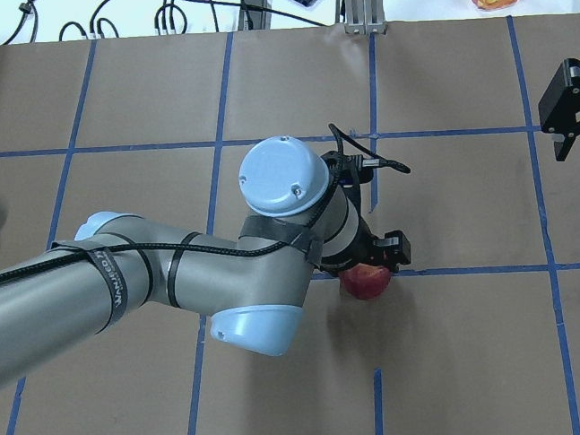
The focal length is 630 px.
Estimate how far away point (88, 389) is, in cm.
83.6
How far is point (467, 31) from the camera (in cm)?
105.3
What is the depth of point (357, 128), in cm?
98.7
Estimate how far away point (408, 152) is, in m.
0.96
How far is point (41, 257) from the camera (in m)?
0.47
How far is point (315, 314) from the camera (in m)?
0.86
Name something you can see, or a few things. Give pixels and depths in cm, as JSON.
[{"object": "aluminium frame post", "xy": [359, 4], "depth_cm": 100.8}]
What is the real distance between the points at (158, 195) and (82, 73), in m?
0.30
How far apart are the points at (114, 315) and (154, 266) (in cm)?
6.0
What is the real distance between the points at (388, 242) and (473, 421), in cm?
25.4
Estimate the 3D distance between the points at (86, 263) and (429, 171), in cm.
57.8
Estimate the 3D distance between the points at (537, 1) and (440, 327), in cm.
71.7
